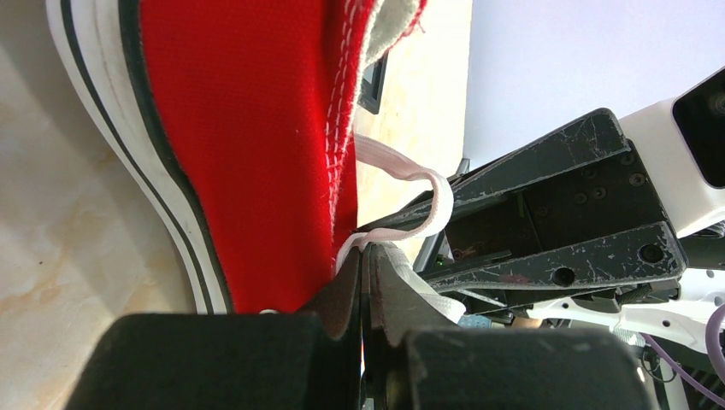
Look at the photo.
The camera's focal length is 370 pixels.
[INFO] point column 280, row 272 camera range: 0.103 m
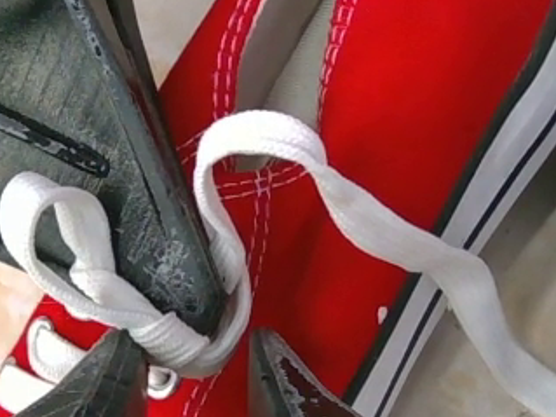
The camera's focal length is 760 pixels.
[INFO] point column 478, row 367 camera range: 0.182 m
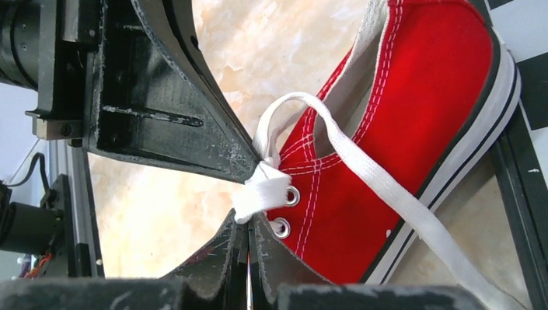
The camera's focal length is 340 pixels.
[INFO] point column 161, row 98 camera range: 0.161 m
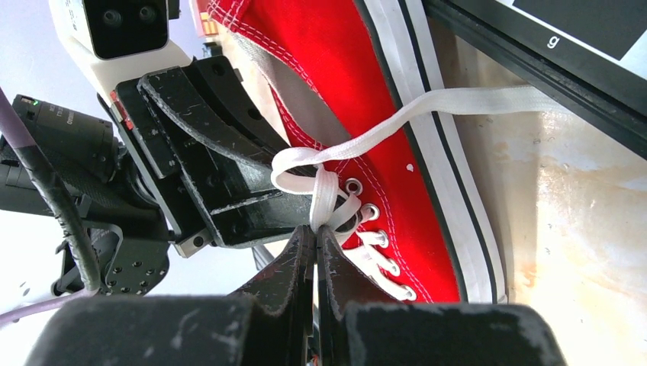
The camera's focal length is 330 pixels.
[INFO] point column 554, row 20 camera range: 0.094 m
